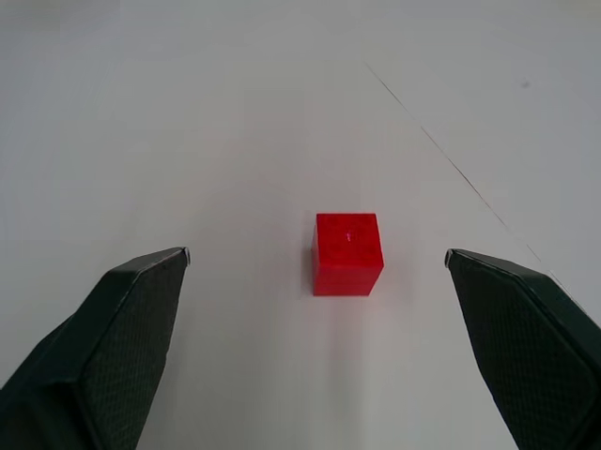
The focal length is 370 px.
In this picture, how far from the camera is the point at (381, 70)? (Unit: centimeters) 31.6
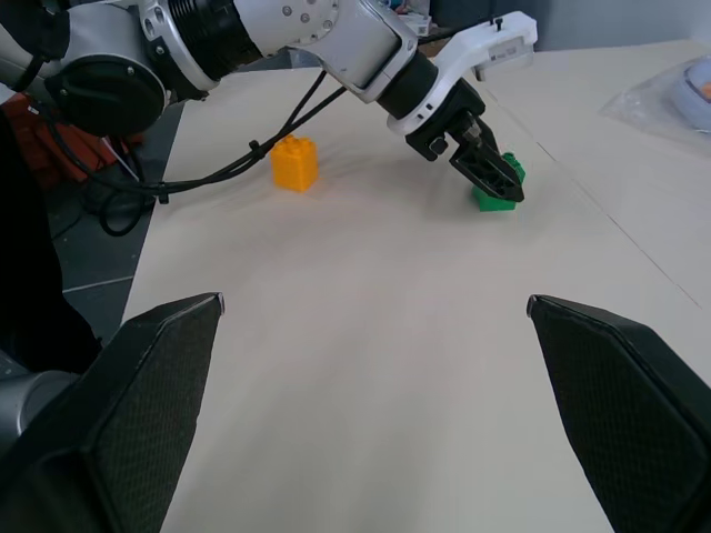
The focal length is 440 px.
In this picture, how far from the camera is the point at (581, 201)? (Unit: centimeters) 38.5
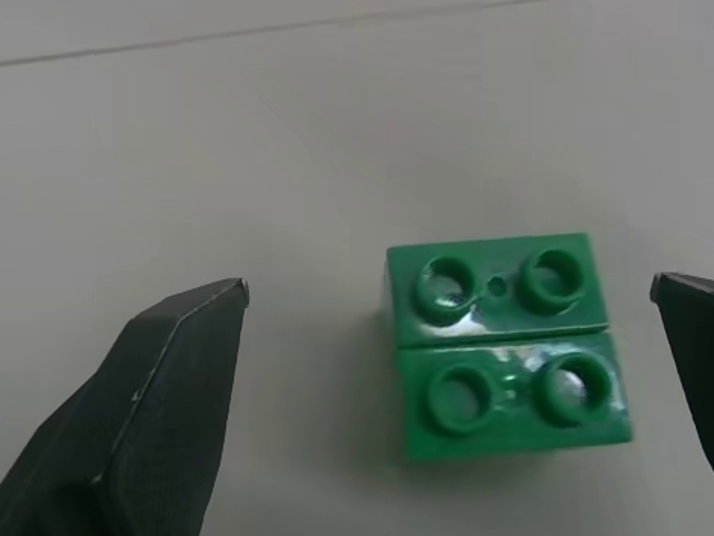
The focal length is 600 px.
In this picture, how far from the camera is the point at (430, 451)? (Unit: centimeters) 9.1
